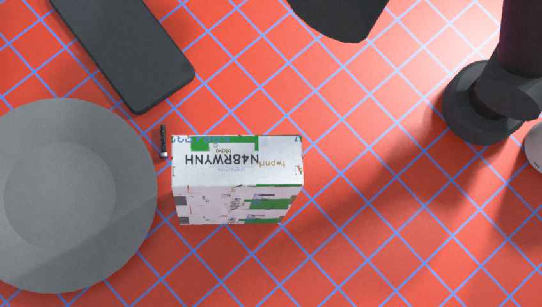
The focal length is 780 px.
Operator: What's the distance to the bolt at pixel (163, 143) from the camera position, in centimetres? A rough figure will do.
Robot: 68
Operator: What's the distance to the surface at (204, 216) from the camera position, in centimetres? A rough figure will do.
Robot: 63
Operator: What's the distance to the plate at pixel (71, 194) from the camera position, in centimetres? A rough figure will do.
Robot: 67
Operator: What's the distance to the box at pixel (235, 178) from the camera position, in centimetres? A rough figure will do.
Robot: 51
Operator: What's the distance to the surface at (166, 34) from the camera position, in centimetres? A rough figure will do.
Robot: 71
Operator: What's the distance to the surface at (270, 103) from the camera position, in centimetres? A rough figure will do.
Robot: 71
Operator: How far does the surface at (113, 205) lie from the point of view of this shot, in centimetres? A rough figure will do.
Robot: 67
